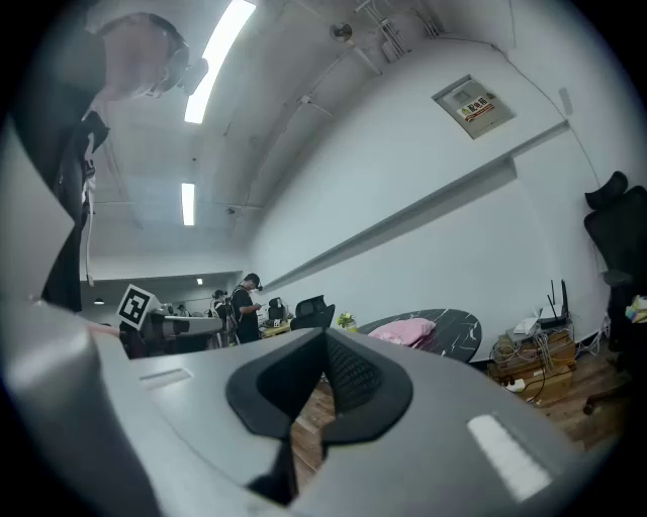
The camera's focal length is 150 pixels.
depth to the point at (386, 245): 1.38 m.
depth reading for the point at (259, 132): 1.73 m.
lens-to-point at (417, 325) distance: 0.61 m.
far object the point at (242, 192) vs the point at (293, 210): The point at (242, 192).
